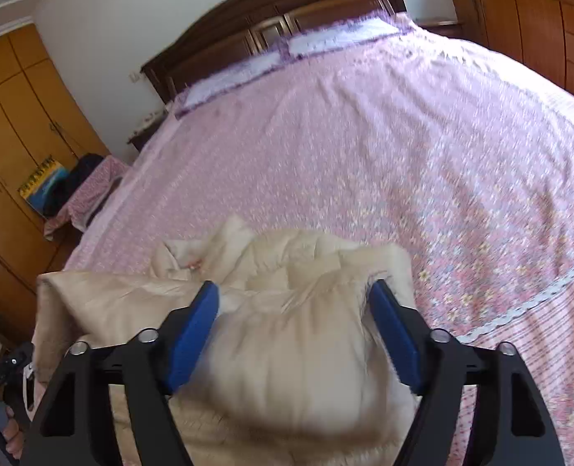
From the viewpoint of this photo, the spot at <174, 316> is 8.9 centimetres away.
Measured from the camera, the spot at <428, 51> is 67.1 centimetres away.
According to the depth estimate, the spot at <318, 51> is 110.8 centimetres from the camera.
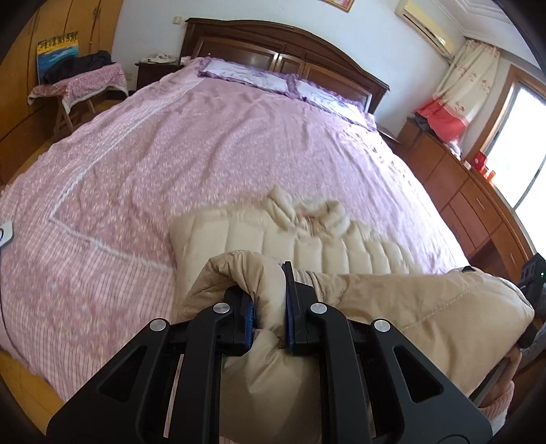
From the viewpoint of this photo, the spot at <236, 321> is 7.4 centimetres away.
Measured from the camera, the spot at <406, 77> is 154.2 centimetres away.
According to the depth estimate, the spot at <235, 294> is 9.0 centimetres from the camera.
